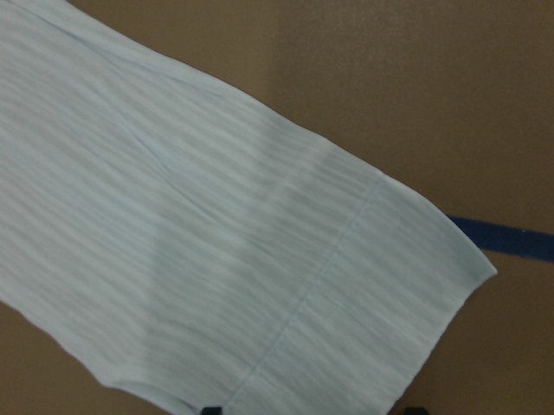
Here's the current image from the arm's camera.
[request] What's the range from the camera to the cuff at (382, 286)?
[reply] About 150 mm.
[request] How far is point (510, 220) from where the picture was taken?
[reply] About 145 mm.
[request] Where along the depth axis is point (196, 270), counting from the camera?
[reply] About 155 mm.
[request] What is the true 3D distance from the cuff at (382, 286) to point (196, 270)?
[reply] About 71 mm.
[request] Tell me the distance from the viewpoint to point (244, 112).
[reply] About 153 mm.
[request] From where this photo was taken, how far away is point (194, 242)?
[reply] About 155 mm.
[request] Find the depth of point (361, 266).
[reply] About 150 mm.
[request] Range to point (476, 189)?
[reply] About 146 mm.
